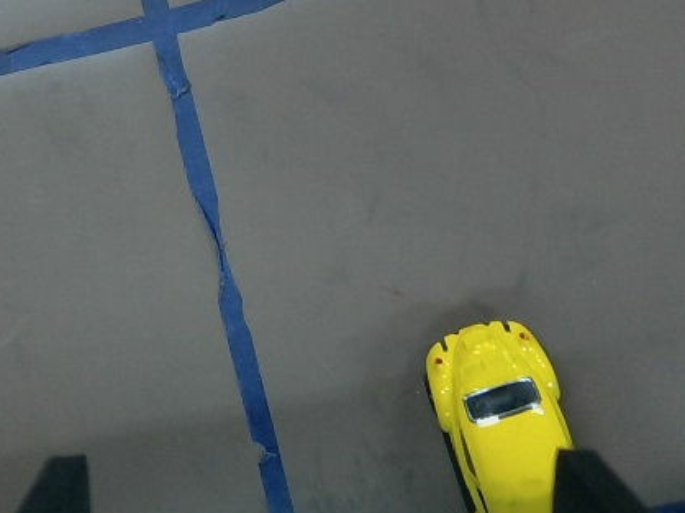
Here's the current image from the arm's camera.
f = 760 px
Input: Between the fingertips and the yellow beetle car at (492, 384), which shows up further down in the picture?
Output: the fingertips
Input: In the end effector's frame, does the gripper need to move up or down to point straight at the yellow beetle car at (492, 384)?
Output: down
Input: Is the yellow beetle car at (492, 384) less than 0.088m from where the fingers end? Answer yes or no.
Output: no
